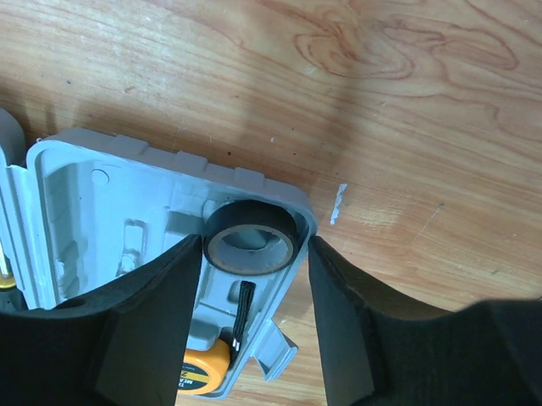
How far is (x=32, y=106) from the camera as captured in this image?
0.138 meters

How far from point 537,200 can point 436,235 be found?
0.048 metres

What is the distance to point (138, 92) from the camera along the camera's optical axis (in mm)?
133

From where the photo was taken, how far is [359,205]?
163 mm

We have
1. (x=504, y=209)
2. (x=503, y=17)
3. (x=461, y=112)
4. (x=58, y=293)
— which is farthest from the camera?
(x=58, y=293)

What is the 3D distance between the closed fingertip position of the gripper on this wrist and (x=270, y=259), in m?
0.013

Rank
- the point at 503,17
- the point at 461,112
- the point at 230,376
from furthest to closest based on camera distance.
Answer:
the point at 230,376
the point at 461,112
the point at 503,17

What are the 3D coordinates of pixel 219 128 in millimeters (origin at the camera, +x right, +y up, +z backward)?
(-21, 31, -141)

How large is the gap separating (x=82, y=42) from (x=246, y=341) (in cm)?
18.2

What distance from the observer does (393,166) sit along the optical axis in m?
0.149

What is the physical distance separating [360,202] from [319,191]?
0.021m

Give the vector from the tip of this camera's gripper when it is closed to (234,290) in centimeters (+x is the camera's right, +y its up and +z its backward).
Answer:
(-1.4, -3.4, -4.6)

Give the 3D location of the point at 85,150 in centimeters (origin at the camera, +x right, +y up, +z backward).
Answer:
(-6.8, 1.9, -12.3)

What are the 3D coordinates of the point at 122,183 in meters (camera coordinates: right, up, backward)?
(-0.069, 0.008, -0.155)

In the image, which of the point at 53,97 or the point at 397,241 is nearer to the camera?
the point at 53,97

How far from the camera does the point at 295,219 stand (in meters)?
0.148

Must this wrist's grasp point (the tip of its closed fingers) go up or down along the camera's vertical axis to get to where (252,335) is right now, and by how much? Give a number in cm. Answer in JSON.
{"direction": "down", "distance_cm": 6.2}

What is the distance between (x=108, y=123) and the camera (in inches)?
5.59

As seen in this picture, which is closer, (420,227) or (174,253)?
(174,253)

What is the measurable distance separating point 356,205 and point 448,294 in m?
0.097

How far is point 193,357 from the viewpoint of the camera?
0.212 metres

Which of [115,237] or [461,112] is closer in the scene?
[461,112]

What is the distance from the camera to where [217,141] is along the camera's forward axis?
0.476 ft

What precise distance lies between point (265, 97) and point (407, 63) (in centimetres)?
5.5

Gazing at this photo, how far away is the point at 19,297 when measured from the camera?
0.184 m

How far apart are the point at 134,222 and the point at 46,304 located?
78 millimetres

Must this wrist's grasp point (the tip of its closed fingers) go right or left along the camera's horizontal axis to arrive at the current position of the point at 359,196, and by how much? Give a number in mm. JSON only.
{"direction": "right", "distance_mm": 51}
